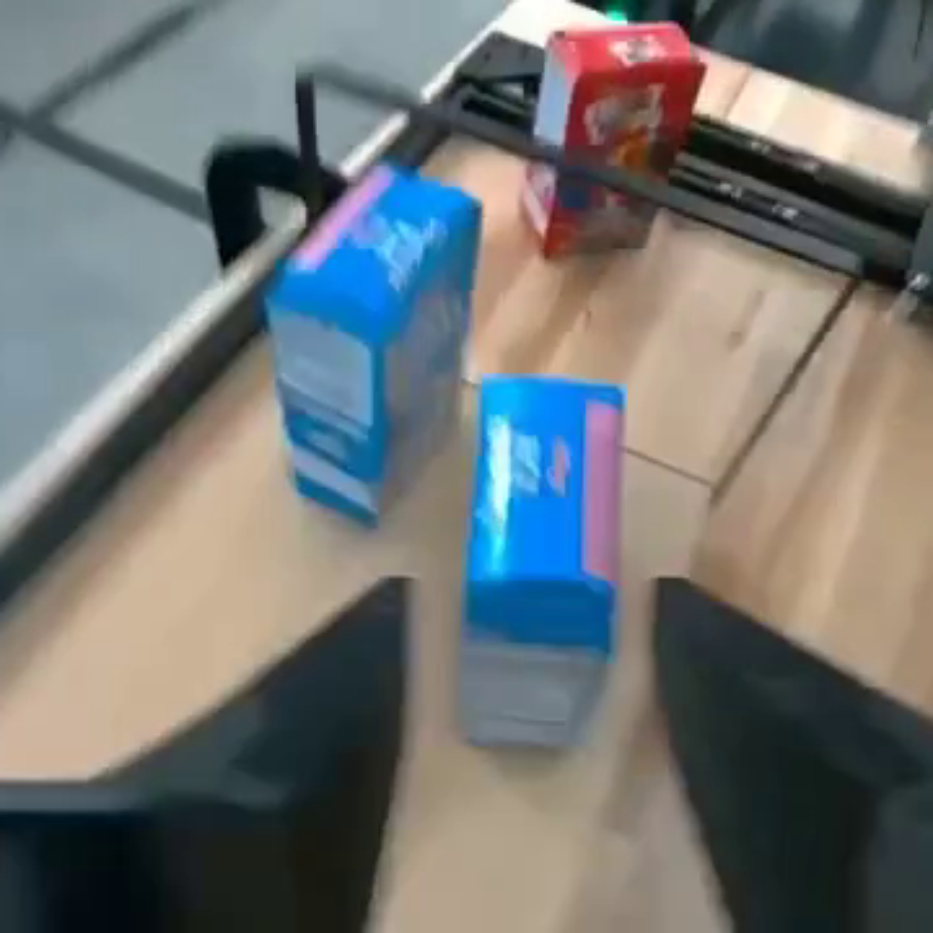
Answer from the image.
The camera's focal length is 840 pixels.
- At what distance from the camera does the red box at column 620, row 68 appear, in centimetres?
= 40.7
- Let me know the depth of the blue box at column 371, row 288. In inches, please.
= 9.8
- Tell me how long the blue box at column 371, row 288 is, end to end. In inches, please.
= 5.1
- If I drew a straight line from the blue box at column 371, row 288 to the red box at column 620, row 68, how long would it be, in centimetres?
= 23.7
